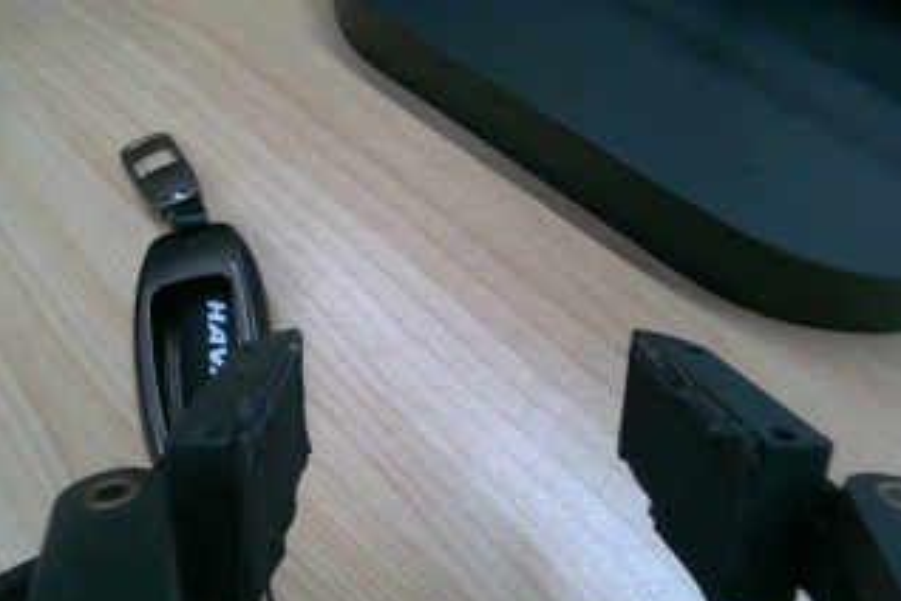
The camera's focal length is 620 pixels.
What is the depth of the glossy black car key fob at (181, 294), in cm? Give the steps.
Real span ≈ 3.7 cm
Edges: (137, 297), (262, 289)
Span in pixels = √((262 − 137)² + (297 − 289)²) = 125 px
Depth = focal length × real span / span in pixels = 620 × 3.7 / 125 = 18.4 cm
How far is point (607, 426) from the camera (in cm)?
17.7
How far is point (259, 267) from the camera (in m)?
0.198
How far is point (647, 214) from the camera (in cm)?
19.0
